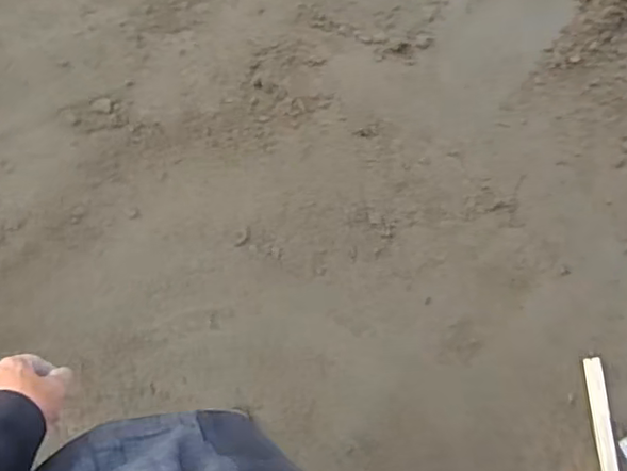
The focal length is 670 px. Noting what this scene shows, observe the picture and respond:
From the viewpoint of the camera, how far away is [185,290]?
1.458 metres

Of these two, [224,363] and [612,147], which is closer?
[224,363]

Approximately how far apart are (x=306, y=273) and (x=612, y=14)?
97.9 cm

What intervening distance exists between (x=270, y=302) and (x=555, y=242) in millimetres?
677

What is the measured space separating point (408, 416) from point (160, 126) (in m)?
0.852

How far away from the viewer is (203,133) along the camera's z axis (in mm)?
1543

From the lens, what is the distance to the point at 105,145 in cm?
150.2

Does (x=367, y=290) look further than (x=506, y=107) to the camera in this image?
No

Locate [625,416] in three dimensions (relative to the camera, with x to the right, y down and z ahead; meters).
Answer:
(0.696, 0.410, 1.532)

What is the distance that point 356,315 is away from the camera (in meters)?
1.505

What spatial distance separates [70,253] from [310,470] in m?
0.701

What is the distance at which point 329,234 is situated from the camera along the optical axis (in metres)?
1.528

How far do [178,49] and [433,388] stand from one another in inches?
37.90

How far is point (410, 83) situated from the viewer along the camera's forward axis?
1.623 metres

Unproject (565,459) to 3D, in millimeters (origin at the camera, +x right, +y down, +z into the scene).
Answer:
(556, 502, 1497)

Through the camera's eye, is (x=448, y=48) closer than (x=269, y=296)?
No

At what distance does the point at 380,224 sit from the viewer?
1.547m

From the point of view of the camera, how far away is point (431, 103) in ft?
5.324

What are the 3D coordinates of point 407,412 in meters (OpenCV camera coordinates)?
(0.201, 0.392, 1.463)

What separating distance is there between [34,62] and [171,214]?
0.466 metres

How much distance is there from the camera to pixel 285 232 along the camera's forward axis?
1514mm
